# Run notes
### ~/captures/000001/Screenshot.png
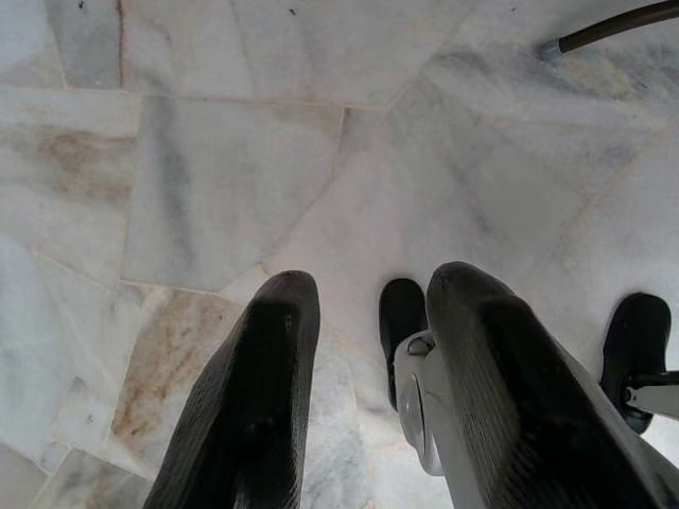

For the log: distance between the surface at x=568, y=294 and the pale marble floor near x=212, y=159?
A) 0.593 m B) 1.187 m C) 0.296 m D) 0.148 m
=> A
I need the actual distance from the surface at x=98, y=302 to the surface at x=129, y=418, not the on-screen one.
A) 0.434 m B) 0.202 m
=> B
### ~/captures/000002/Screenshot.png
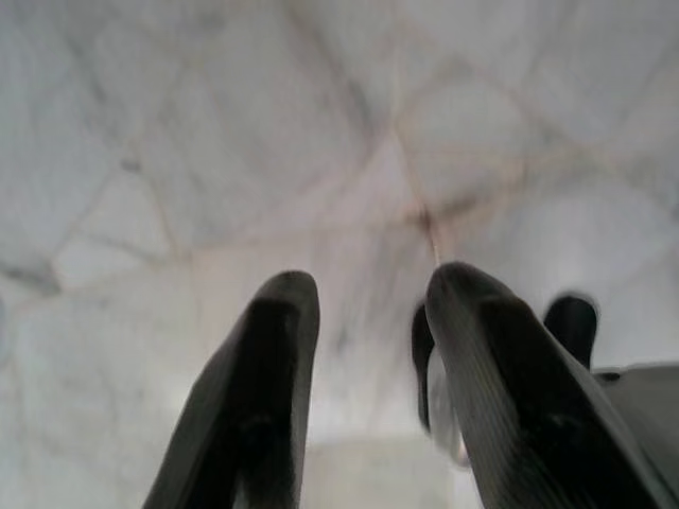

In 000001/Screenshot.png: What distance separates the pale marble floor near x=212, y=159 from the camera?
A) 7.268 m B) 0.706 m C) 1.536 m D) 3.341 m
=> B
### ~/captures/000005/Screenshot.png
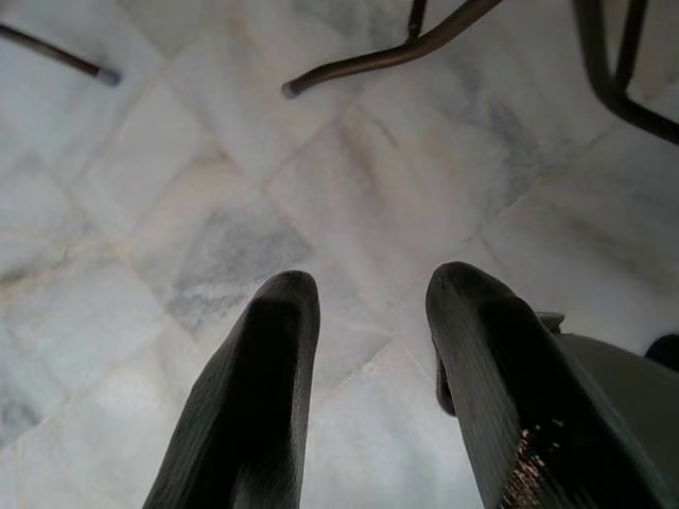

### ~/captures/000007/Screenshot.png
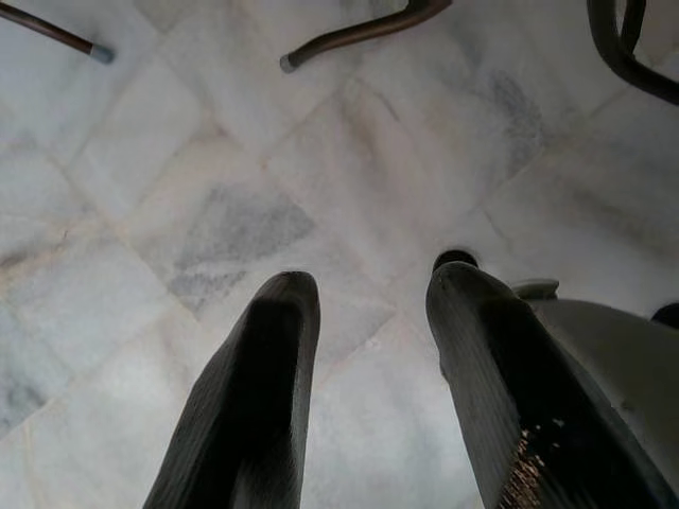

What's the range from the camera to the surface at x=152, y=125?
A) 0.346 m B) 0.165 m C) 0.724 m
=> C
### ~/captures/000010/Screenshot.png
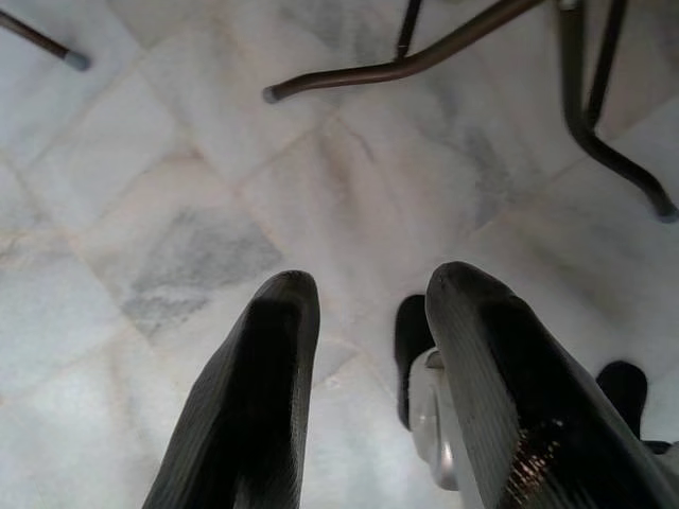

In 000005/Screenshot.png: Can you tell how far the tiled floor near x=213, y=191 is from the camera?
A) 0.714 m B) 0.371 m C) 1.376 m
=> A
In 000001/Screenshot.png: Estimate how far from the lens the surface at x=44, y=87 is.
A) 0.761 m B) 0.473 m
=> A
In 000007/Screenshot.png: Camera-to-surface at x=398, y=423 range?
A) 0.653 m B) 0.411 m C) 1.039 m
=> A
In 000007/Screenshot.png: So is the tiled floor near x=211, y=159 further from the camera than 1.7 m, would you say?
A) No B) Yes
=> A
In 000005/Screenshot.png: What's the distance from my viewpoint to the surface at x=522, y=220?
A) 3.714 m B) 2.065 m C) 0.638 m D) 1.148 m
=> C
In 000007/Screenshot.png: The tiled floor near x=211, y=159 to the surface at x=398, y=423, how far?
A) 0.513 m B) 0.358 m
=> A
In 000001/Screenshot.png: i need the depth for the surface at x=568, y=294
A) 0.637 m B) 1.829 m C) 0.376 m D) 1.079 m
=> A
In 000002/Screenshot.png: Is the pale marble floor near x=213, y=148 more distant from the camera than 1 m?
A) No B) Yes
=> A
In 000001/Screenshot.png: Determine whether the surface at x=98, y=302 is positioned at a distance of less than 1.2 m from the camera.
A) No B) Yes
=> B
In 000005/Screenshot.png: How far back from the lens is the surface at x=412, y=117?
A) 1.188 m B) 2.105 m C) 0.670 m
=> C
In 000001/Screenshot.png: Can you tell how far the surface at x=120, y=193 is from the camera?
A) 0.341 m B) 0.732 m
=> B
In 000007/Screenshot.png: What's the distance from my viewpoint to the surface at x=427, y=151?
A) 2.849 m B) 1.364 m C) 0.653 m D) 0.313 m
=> C
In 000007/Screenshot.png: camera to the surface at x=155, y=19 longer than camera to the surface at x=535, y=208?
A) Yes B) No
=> A
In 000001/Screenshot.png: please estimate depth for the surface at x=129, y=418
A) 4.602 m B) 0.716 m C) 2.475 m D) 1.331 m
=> B
